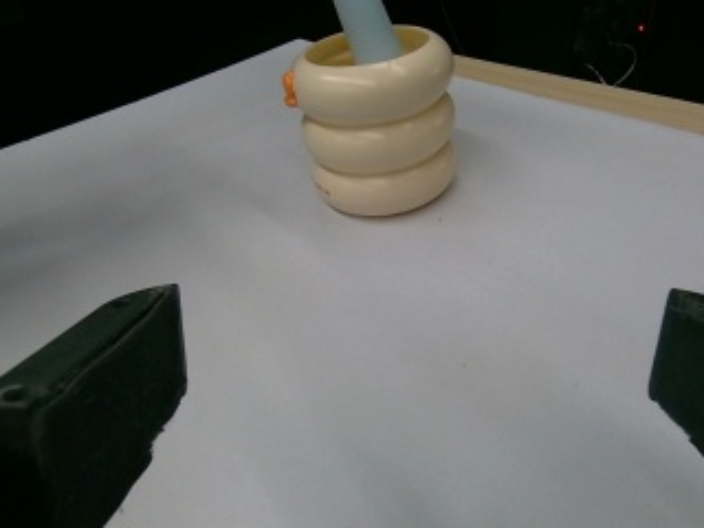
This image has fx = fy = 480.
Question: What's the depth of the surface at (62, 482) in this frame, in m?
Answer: 0.060 metres

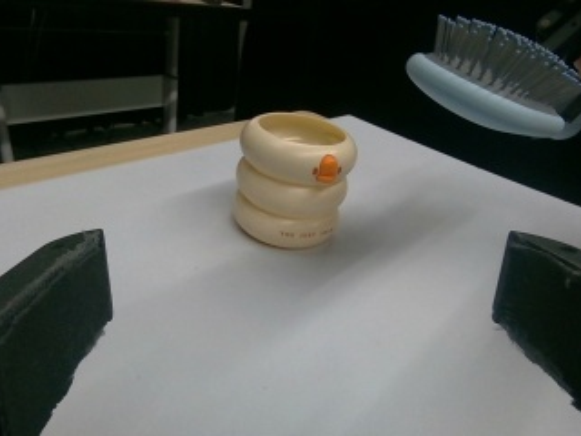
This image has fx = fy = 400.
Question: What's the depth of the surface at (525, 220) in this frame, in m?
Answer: 0.510 metres

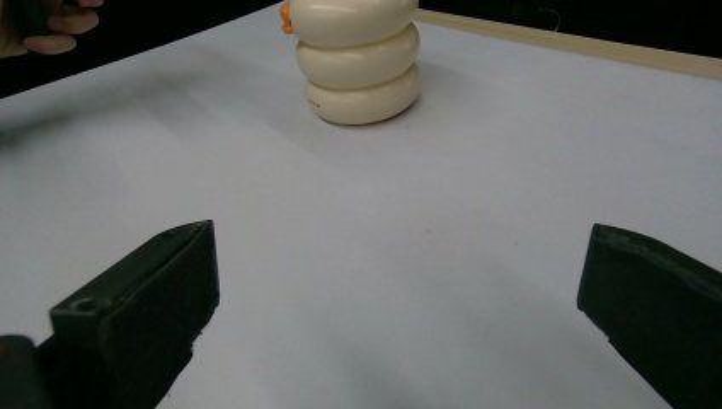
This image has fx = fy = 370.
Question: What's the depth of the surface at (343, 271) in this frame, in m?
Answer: 0.207 metres

